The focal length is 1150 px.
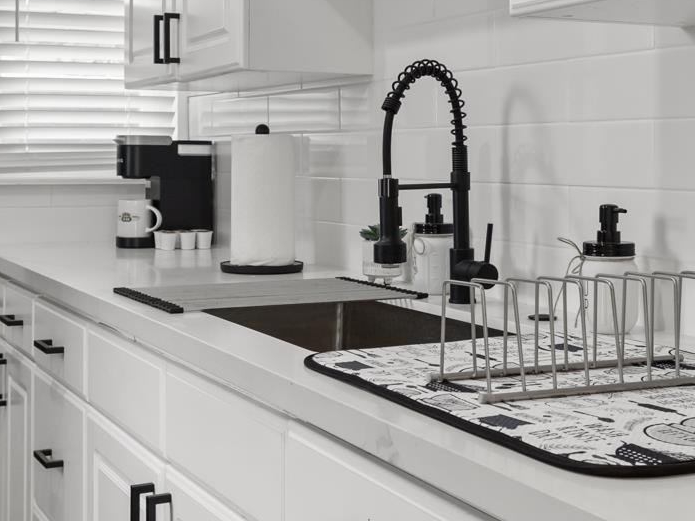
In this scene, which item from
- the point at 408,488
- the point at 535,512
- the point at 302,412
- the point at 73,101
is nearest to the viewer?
the point at 535,512

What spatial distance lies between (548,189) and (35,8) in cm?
193

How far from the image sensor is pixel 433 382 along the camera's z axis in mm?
1288

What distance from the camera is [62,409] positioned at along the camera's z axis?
242 centimetres

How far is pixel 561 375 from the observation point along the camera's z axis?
134 cm

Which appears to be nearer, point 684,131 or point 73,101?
point 684,131

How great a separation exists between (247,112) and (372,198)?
2.38 feet

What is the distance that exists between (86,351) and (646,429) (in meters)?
1.39

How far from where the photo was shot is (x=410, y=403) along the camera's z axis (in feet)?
3.91

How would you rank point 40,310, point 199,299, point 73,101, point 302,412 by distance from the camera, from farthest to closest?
point 73,101
point 40,310
point 199,299
point 302,412

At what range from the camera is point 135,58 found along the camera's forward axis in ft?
9.83

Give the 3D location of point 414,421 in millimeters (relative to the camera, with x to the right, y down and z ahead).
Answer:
(66, 157, 1145)

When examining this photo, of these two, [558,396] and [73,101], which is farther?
[73,101]

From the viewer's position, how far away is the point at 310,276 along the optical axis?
2534 millimetres

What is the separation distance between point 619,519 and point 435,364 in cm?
60

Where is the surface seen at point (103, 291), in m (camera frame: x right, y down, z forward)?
(-0.47, 0.06, 2.22)

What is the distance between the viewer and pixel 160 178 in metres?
3.15

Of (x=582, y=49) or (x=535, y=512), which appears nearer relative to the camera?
(x=535, y=512)

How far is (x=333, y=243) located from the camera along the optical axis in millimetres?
2716

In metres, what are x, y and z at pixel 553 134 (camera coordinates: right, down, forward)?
(0.35, -0.22, 1.94)

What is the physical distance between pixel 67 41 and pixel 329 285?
1482mm

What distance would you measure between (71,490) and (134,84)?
3.78 ft

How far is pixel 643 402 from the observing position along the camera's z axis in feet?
3.92
